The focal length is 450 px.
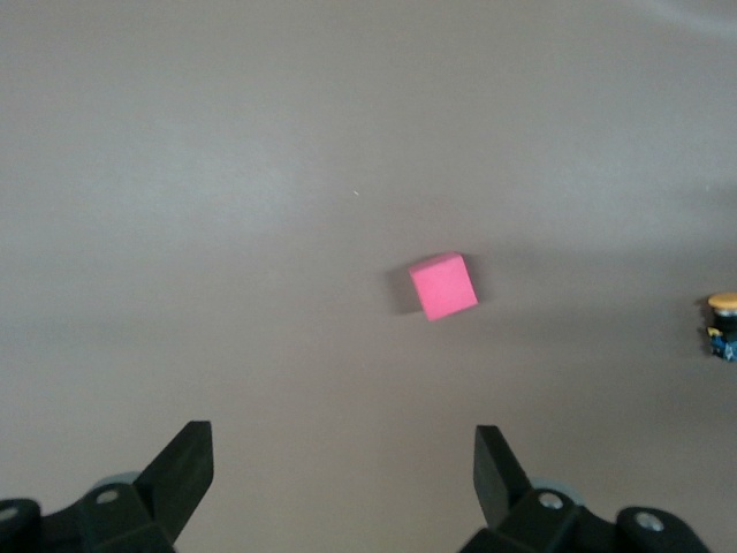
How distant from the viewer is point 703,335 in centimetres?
57.4

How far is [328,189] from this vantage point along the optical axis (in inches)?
21.76

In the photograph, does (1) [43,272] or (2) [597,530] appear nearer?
(2) [597,530]

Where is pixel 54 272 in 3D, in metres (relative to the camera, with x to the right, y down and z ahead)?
(-0.409, -0.012, 0.570)

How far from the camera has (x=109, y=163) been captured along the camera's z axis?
1.806ft

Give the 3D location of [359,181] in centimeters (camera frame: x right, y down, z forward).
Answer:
(-1.5, -12.3, 55.1)

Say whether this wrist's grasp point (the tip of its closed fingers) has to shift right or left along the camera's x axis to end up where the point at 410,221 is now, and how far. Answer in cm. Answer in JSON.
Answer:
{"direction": "right", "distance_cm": 5.8}

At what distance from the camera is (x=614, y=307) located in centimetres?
57.0

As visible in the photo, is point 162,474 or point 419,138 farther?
point 419,138

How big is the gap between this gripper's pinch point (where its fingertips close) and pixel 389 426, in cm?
45.1

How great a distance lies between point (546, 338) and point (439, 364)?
143 mm

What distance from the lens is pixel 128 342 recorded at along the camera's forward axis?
58.2 cm

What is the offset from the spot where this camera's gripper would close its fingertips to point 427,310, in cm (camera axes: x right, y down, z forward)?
(7.4, -2.9, 35.1)

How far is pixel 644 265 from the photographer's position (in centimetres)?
56.2

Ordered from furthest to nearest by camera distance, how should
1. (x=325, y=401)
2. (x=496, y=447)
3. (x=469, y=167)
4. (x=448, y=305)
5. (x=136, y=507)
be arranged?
(x=325, y=401) → (x=469, y=167) → (x=448, y=305) → (x=496, y=447) → (x=136, y=507)

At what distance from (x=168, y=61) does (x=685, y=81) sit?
2.040 feet

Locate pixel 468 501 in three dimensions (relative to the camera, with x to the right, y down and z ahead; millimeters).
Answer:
(132, 302, 609)

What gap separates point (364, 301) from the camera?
1.875ft

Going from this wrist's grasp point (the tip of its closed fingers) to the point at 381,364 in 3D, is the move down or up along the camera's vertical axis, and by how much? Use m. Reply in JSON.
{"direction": "down", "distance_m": 0.046}

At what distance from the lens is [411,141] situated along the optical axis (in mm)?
544

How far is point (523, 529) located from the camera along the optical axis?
0.093 m

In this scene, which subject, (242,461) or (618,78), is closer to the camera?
(618,78)

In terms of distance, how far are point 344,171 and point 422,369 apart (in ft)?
0.890

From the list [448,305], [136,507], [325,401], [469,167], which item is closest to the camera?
[136,507]

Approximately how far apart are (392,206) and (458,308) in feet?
0.492

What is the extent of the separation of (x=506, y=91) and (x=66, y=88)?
53.4 cm

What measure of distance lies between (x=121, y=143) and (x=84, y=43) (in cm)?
12.2
